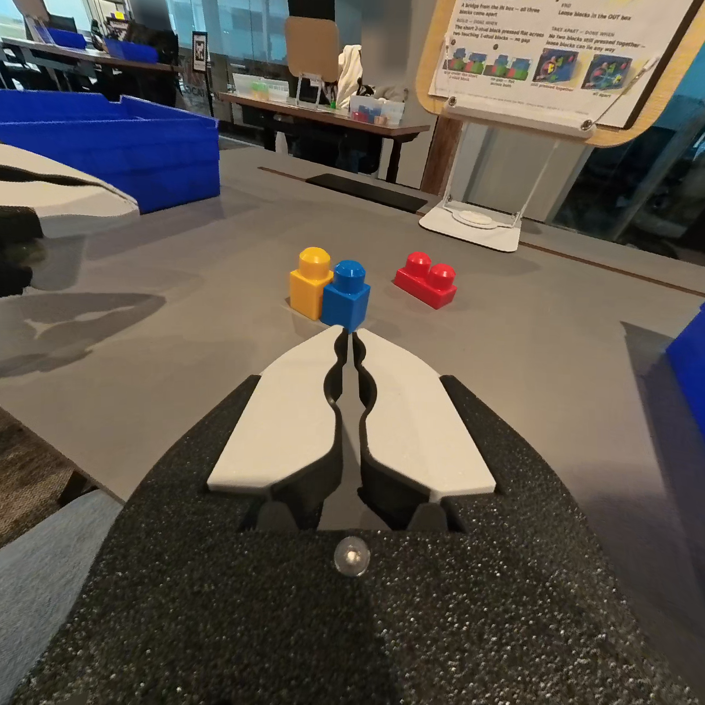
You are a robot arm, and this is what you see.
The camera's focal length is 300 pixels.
lens-to-blue block at (x=347, y=299) distance: 247 millimeters
the yellow block at (x=311, y=284) depth value: 253 millimeters
the spot at pixel (x=216, y=211) farther than the spot at pixel (x=326, y=341) by: 328 millimeters
the red block at (x=425, y=280) depth value: 326 millimeters
measured depth of the spot at pixel (x=678, y=505): 184 millimeters
the spot at pixel (x=636, y=241) observed depth: 2598 millimeters
the spot at pixel (x=636, y=241) to the red block at (x=425, y=280) dist: 3435 millimeters
